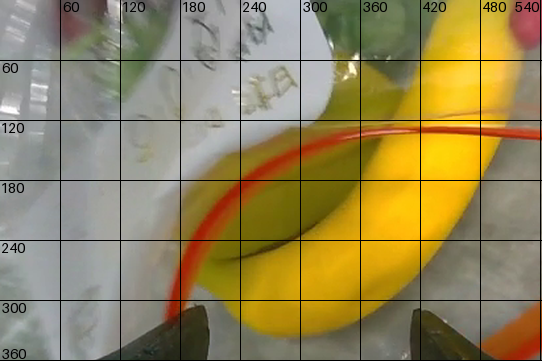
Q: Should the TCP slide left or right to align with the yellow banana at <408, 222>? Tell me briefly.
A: I'd say right.
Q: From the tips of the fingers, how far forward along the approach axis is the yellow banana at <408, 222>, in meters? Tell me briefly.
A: Estimated 0.025 metres.
